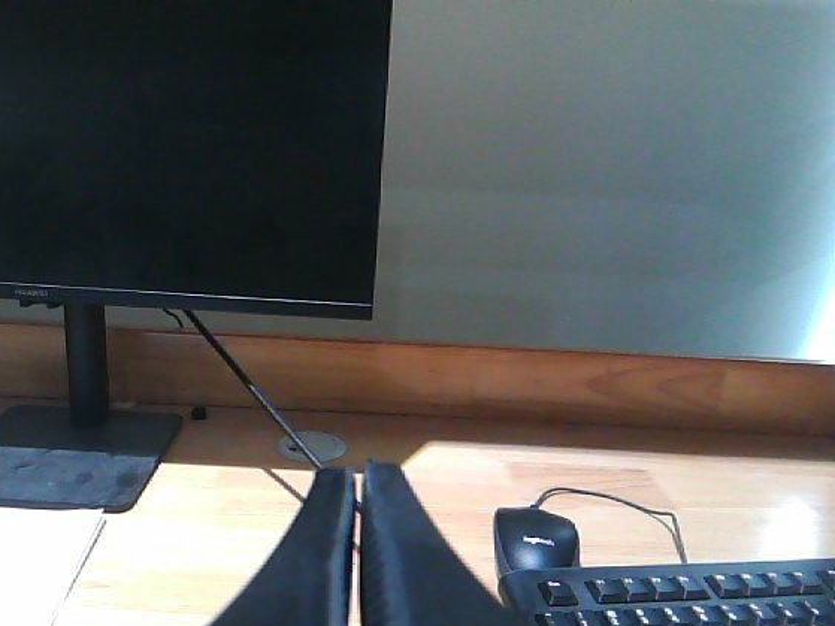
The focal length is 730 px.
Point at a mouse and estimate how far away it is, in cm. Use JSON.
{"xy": [531, 537], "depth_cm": 54.7}
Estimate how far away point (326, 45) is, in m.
0.55
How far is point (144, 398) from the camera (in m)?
0.79
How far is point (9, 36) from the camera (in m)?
0.54
